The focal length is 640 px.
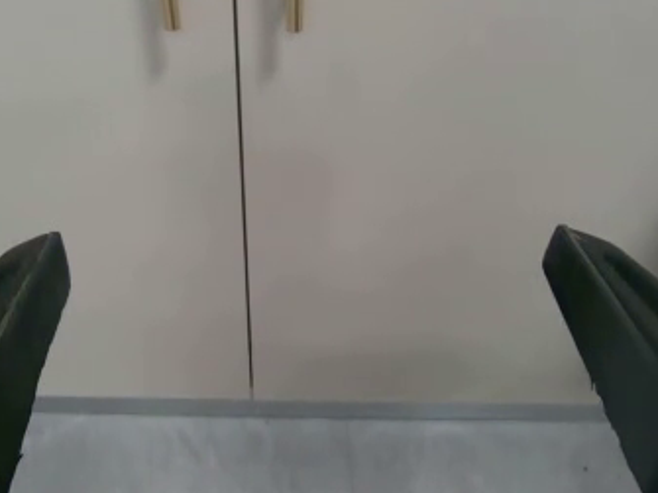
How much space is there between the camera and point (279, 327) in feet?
2.002

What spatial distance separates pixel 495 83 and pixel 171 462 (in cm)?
55.9

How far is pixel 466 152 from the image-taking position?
486mm

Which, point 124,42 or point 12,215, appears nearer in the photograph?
point 124,42

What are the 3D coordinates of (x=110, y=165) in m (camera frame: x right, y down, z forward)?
(-0.165, -0.061, 0.476)

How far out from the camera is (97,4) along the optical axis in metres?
0.396

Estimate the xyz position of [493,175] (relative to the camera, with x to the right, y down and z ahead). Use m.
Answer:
(0.121, -0.052, 0.503)

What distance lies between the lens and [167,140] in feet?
1.522

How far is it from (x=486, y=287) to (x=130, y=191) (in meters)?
0.316

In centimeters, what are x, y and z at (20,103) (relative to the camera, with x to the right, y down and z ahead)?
(-21.5, -10.0, 43.6)

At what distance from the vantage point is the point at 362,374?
0.664 metres

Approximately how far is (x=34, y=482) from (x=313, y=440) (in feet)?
1.098

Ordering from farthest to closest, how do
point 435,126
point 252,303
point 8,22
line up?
point 252,303 → point 435,126 → point 8,22

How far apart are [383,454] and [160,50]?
21.49 inches

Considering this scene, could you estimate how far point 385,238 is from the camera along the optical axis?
0.540 m

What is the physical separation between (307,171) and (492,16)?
0.161m

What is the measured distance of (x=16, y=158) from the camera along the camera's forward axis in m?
0.465

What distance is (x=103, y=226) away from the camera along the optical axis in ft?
1.688

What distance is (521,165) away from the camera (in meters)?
0.497

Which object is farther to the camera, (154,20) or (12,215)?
(12,215)

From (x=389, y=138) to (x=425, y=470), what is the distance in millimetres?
449

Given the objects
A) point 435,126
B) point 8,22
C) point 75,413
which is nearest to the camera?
point 8,22

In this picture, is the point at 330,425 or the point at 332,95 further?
the point at 330,425
